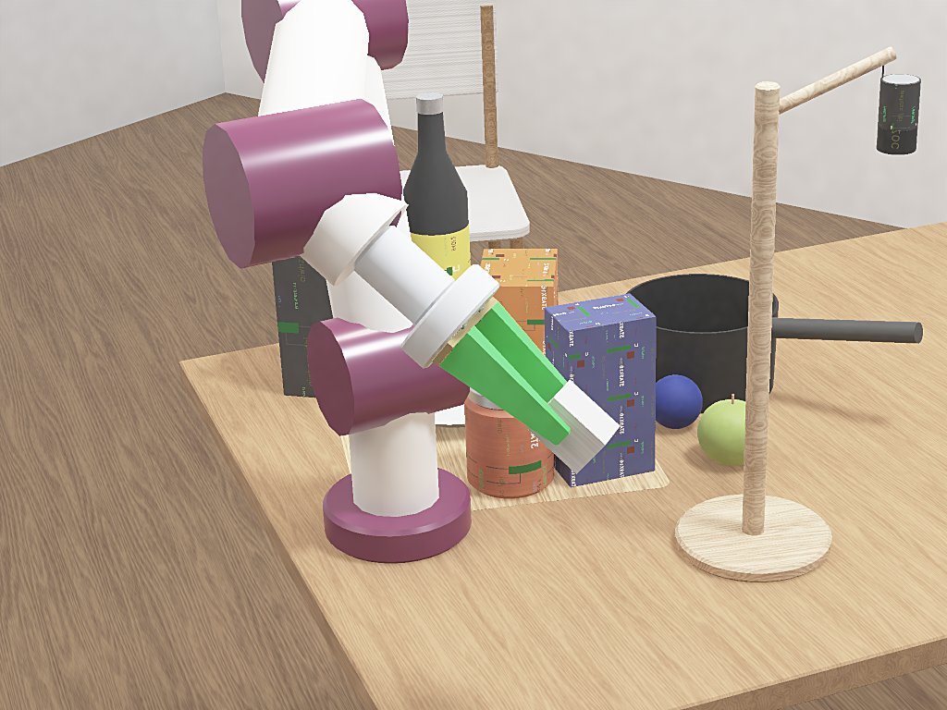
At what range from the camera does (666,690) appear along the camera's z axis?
4.651ft

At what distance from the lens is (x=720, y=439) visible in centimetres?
173.1

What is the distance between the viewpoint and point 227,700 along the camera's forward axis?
9.395ft

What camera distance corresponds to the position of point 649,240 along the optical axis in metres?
4.727

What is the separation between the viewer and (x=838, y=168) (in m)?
4.808

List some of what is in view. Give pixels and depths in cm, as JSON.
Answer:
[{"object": "box", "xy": [611, 376], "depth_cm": 169.9}, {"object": "ball", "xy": [677, 401], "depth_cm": 180.9}]

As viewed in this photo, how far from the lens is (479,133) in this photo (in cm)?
557.2

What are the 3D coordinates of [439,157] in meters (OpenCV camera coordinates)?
(-0.038, -0.221, 1.959)

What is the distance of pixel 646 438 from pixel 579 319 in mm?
147

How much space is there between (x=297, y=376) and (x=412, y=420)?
0.379 m

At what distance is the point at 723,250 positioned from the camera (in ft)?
15.234

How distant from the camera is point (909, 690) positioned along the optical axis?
2820 millimetres

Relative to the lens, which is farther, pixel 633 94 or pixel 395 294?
pixel 633 94

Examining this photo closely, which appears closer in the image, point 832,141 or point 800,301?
point 800,301

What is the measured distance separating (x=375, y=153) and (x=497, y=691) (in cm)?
45.6

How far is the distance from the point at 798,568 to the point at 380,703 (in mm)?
403

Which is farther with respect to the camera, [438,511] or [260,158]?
[438,511]

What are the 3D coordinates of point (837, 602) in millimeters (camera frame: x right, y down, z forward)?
(318, 216, 1527)
